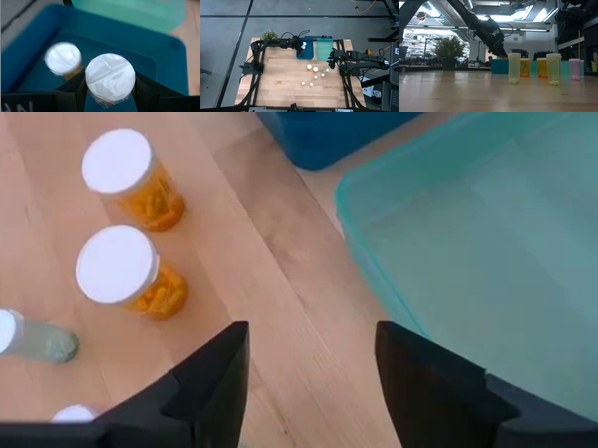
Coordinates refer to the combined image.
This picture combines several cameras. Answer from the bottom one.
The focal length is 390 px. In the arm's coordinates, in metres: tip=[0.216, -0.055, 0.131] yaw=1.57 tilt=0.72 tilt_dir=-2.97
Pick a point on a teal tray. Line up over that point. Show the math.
Teal tray: at (516, 261)
Where the gripper would land: (324, 379)
Error right in the picture ≈ 0.121 m
Error up in the picture ≈ 0.070 m
Picture right, in the arm's axes = (cos(yaw), sin(yaw)) = (cos(1.57), sin(1.57)) = (0.001, 1.000)
Picture up, in the arm's axes = (-sin(yaw), cos(yaw)) = (-1.000, 0.001)
Move = error right · picture right + error up · picture up = 0.121 · (0.001, 1.000) + 0.070 · (-1.000, 0.001) = (-0.070, 0.121) m
Target = tip + move = (0.216, -0.055) + (-0.070, 0.121) = (0.146, 0.066) m
Length of the move = √((-0.070)² + 0.121²) = 0.140 m
Lined up before the move (within 0.02 m)? 0.140 ≥ 0.02, so no
